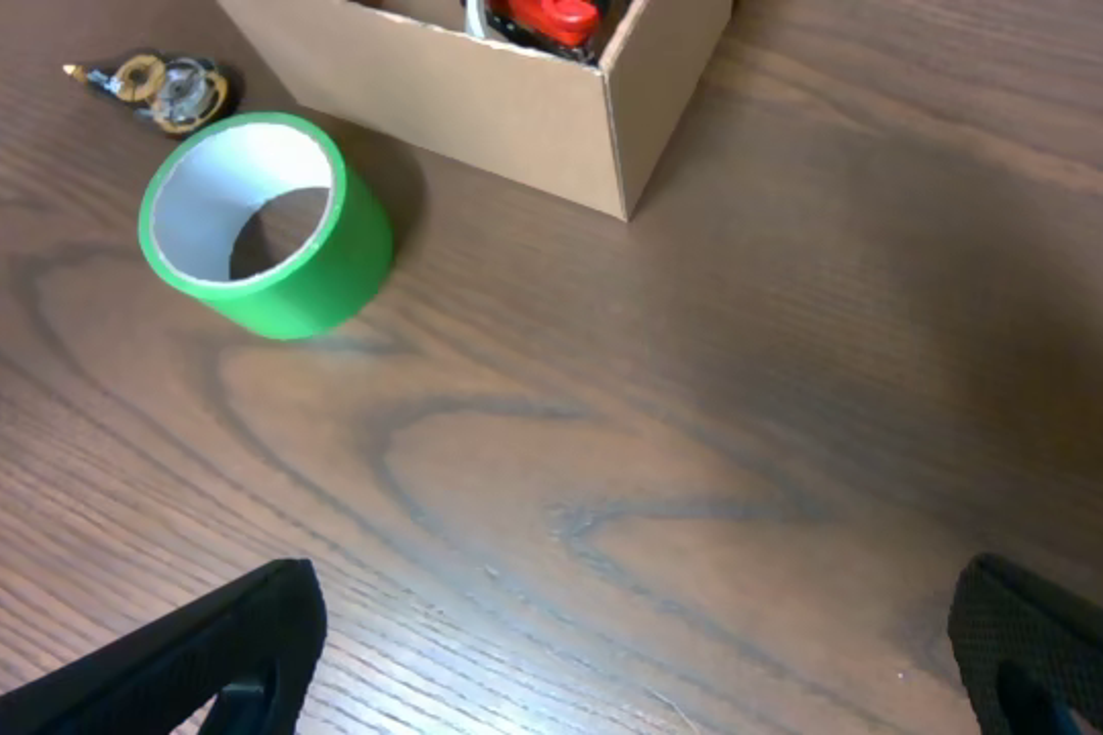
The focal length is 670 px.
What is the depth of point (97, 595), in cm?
27.6
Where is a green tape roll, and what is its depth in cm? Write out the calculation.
Pixel: (264, 154)
Edge pixels: (191, 136), (334, 325)
Size in pixels = √((334 − 191)² + (325 − 136)²) = 237 px
Real size ≈ 9.9 cm
Distance from the camera = focal length × real size ÷ size in pixels = 670 × 9.9 ÷ 237 = 28.0 cm
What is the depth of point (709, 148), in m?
0.324
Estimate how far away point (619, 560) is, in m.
0.267
